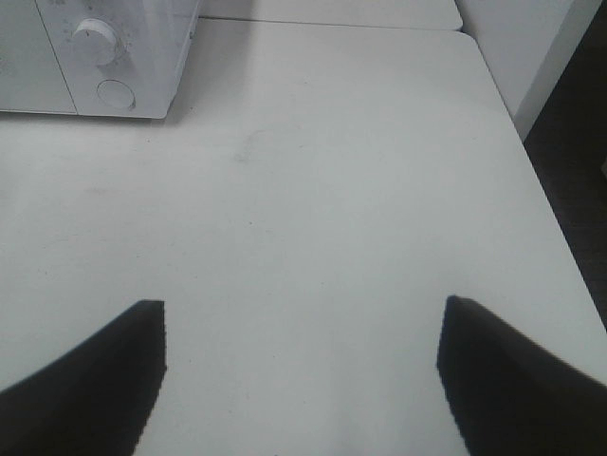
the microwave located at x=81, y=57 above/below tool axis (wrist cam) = up 45 mm
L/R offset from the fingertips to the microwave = left 203 mm
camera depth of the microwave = 453 mm
